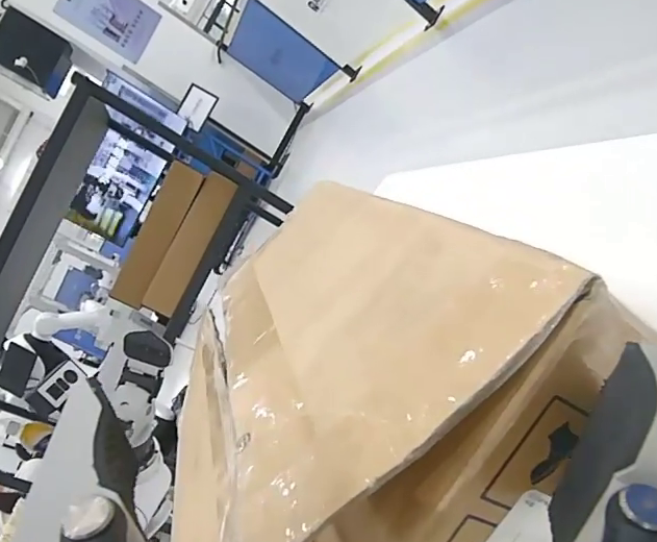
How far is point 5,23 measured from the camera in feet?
12.131

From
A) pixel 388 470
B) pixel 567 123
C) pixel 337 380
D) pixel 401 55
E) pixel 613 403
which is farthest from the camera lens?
pixel 401 55

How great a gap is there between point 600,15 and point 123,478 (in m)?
2.046

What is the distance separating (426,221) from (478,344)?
0.085 meters

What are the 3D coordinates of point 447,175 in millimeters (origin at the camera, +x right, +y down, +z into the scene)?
(143, -110, 616)

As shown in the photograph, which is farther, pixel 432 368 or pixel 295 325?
pixel 295 325

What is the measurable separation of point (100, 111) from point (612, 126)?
1.239 m

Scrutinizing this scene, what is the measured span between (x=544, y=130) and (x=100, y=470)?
175.7 centimetres

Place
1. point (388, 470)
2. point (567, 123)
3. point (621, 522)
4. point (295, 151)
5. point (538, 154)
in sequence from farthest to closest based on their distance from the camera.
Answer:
point (295, 151) → point (567, 123) → point (538, 154) → point (388, 470) → point (621, 522)

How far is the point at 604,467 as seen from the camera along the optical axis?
0.078 meters

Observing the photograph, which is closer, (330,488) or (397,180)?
(330,488)

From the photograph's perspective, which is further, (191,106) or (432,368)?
(191,106)

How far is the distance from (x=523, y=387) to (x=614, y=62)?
1.689 meters

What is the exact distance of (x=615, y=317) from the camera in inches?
4.69

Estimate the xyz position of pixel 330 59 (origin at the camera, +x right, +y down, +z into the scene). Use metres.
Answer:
(0.012, -1.668, 4.243)

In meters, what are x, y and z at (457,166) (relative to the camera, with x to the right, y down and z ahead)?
(0.152, -0.119, 0.600)

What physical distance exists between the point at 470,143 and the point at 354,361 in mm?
2001

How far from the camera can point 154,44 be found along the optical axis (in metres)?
3.979

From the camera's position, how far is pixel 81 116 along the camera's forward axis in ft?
3.135

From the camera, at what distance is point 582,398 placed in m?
0.123

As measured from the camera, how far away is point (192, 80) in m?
4.126

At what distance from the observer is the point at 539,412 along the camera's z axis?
0.402ft

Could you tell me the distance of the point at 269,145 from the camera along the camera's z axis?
4377mm
